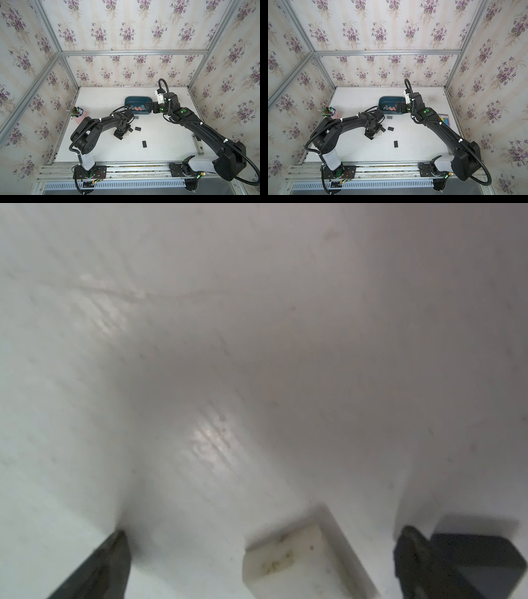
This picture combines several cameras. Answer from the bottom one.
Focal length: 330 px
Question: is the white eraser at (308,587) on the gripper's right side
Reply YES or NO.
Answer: YES.

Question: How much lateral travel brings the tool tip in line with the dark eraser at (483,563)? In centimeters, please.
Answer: right by 6.1

